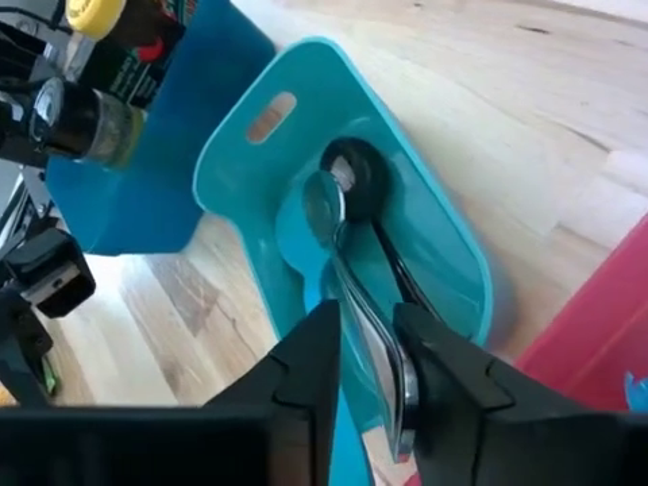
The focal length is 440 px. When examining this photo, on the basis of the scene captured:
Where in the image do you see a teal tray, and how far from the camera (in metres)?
[436,231], 0.197 metres

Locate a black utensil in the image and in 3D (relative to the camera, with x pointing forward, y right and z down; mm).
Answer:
(359,176), at (209, 17, -32)

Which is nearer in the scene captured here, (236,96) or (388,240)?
(388,240)

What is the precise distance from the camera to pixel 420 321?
9.1 centimetres

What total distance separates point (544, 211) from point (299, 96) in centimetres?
12.5

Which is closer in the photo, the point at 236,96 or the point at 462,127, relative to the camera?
the point at 462,127

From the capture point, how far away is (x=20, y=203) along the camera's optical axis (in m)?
0.532

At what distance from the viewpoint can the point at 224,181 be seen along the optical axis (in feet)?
0.773

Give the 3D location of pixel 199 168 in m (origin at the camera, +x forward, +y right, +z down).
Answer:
(0.225, -0.064, -0.038)

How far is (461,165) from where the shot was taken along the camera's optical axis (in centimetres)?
20.0

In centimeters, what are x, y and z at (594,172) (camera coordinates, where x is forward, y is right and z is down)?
(16.5, 10.3, -2.7)

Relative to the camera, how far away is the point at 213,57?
0.262 meters

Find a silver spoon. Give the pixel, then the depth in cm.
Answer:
[324,208], 21.1 cm

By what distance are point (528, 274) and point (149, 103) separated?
238 mm

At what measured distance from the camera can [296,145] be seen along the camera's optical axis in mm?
239

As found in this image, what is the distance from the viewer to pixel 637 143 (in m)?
0.157

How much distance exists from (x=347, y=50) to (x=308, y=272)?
135mm

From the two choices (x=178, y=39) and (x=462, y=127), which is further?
(x=178, y=39)

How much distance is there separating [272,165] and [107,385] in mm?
260

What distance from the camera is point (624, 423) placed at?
35 millimetres
